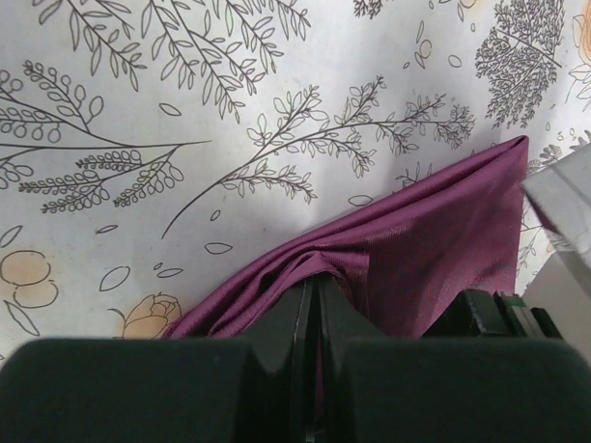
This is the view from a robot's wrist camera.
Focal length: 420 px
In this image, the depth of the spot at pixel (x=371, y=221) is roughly 15.7cm.
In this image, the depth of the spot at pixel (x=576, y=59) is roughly 18.9cm.
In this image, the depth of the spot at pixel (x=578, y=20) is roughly 18.0cm.
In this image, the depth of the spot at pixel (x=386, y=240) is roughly 15.9cm.
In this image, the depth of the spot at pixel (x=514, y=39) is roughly 16.4cm.
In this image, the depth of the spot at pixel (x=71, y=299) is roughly 11.8cm.
